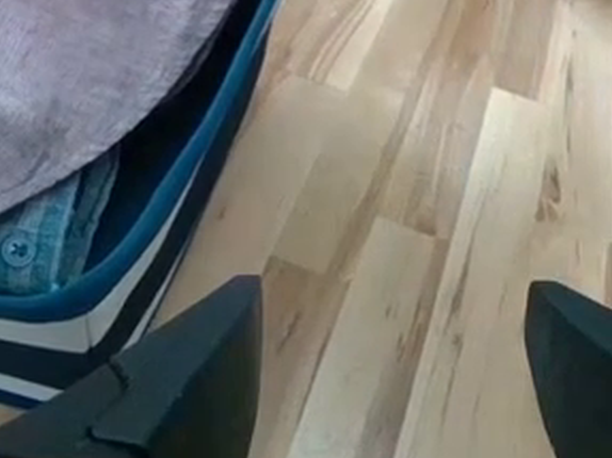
Depth reading at the surface at (318, 22)?
(1) 48cm
(2) 81cm

1

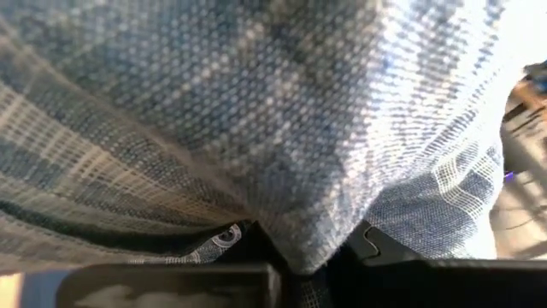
Depth reading at the surface at (91, 181)?
(1) 3cm
(2) 5cm
(3) 11cm
(4) 7cm

4

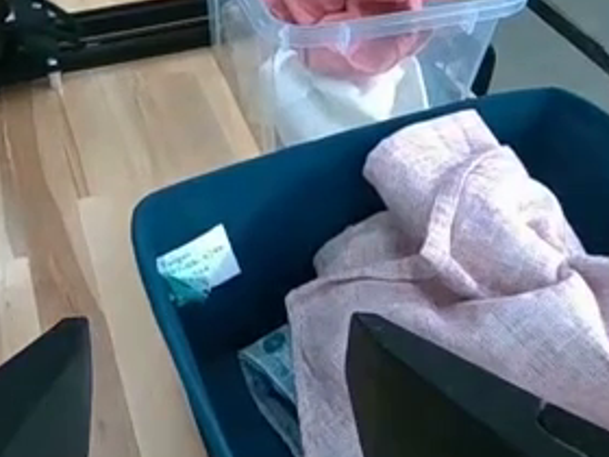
Depth reading at the surface at (264, 371)?
(1) 68cm
(2) 39cm
(3) 119cm

2

